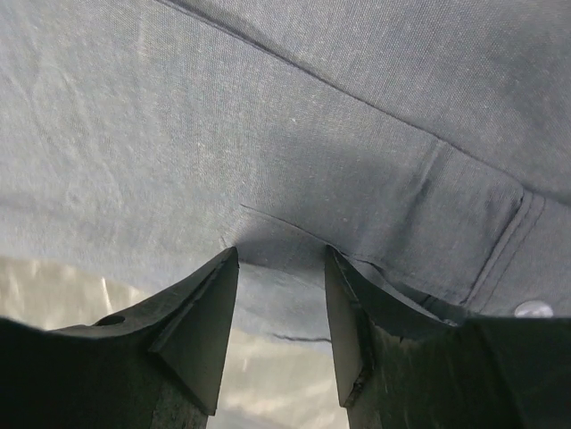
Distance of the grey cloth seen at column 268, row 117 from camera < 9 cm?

No.

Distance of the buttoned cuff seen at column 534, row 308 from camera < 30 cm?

Yes.

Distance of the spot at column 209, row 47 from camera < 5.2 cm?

No.

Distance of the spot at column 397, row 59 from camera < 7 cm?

No.

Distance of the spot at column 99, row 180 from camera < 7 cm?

No.

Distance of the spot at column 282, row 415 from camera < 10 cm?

No.

